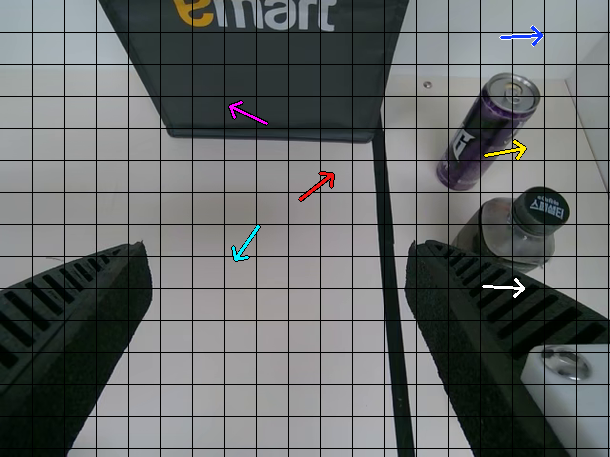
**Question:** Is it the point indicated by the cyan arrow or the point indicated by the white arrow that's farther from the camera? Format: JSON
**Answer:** {"value": "point indicated by the cyan arrow"}

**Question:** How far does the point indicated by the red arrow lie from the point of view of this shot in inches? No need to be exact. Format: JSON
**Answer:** {"value_in": 20}

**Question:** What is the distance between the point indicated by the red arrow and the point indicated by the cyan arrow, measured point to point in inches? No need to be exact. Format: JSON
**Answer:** {"value_in": 7}

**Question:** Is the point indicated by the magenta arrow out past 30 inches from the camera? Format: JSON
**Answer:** {"value": false}

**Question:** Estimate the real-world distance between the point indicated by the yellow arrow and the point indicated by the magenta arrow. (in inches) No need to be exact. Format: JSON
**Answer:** {"value_in": 17}

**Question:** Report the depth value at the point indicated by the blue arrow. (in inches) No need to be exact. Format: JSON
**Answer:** {"value_in": 21}

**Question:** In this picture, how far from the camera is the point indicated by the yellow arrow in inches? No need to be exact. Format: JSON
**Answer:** {"value_in": 21}

